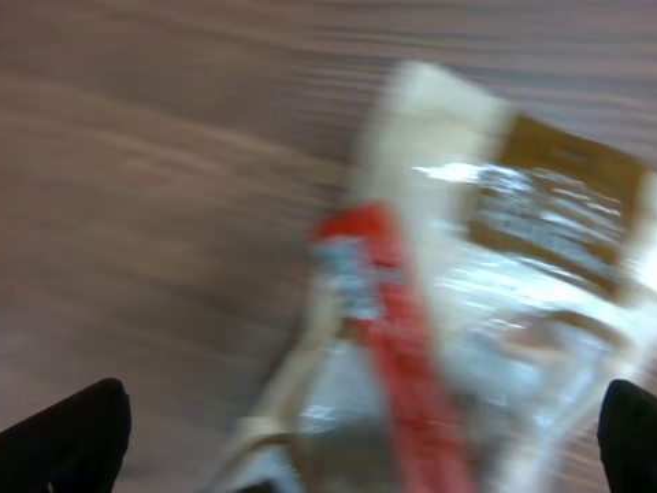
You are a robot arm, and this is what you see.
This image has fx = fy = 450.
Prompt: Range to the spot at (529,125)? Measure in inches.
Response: 7.0in.

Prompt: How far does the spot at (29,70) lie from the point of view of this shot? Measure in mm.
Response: Somewhere near 205mm.

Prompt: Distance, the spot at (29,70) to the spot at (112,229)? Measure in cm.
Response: ~7.9cm

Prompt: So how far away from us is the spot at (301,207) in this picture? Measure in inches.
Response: I'd say 7.7in.

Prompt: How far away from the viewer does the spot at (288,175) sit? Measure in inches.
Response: About 7.7in.

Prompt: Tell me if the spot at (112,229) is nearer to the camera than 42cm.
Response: yes

